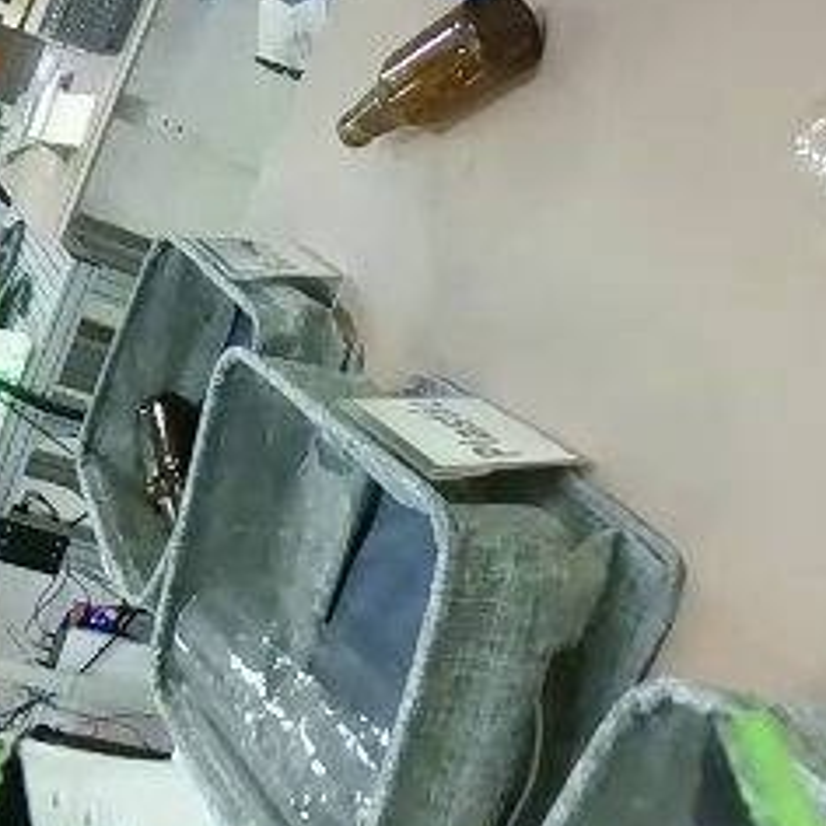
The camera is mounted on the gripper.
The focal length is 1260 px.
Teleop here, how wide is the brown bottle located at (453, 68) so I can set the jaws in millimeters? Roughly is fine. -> 58
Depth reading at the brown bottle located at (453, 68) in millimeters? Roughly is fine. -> 748
